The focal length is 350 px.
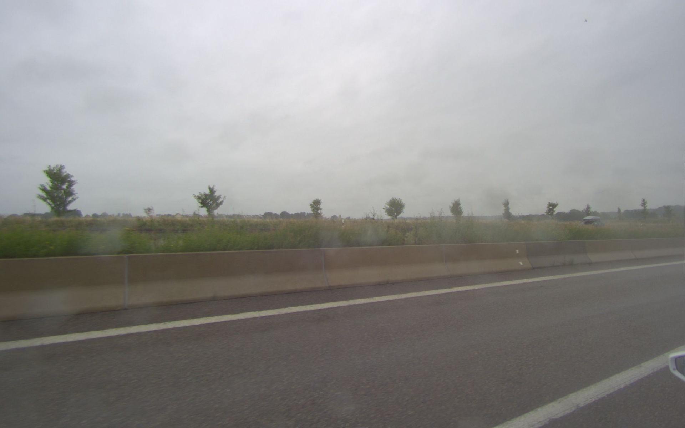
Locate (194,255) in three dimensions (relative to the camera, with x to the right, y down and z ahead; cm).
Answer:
(-265, 67, 617)

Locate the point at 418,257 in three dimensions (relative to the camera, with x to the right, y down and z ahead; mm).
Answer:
(1803, 964, 8676)

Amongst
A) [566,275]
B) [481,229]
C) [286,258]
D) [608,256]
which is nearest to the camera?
[286,258]

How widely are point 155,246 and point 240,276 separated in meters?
1.56

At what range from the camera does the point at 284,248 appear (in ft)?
23.1

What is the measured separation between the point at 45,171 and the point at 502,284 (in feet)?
98.7

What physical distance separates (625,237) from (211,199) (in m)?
27.8

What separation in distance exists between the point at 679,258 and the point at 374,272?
13.8m

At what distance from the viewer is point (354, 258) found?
25.5 feet

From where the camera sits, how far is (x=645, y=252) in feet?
48.7

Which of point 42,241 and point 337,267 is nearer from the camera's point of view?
point 42,241

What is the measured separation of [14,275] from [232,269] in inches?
117

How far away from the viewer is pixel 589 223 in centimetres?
1433

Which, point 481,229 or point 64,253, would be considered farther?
point 481,229

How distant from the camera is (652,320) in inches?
210

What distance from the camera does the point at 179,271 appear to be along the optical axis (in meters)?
5.99

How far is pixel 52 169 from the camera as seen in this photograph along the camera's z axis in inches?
992

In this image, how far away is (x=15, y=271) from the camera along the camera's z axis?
4.93m

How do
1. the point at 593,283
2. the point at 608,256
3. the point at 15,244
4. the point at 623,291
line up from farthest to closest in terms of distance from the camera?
the point at 608,256, the point at 593,283, the point at 623,291, the point at 15,244

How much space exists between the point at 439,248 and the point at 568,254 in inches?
235

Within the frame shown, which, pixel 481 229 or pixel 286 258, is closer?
pixel 286 258

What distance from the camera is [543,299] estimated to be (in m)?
6.55

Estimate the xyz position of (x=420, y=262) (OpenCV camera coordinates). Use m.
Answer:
(1.88, 1.10, 8.74)
